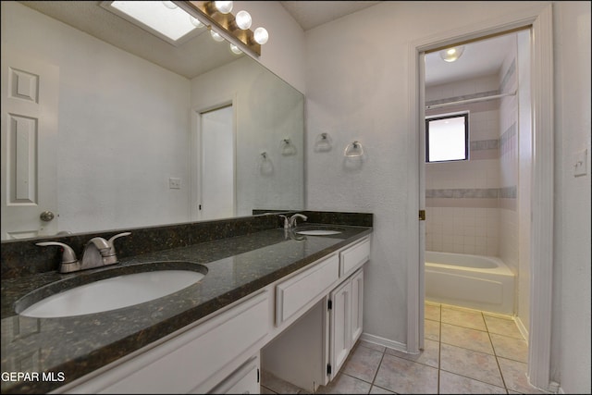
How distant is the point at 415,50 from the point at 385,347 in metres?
1.72

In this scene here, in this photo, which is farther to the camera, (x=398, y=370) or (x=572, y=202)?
(x=398, y=370)

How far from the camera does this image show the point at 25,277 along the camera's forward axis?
60cm

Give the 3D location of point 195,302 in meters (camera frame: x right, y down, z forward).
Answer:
(-0.19, 0.20, 0.47)

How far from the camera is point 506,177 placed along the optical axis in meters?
2.26

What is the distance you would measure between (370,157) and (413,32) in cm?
72

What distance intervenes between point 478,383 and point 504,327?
827mm

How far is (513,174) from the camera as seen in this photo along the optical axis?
2.03 meters

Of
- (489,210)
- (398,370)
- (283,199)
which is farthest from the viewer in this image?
(489,210)

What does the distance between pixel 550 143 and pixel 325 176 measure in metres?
1.10

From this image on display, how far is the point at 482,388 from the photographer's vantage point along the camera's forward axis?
1.07 meters

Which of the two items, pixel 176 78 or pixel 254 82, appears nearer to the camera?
pixel 176 78

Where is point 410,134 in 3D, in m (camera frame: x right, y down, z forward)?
(0.64, -0.35, 1.39)

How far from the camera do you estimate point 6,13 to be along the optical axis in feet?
1.81

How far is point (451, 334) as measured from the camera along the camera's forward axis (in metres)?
1.57

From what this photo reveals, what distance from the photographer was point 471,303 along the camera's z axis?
6.40 ft

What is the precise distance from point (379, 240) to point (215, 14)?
55.9 inches

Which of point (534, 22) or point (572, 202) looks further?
point (534, 22)

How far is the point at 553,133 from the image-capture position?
1070mm

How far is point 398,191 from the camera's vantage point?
1444 mm

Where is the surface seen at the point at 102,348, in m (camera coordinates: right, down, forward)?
(-0.27, 0.21, 0.34)

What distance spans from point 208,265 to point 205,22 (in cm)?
98

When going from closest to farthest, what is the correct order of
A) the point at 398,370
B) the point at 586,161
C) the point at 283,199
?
the point at 586,161
the point at 398,370
the point at 283,199
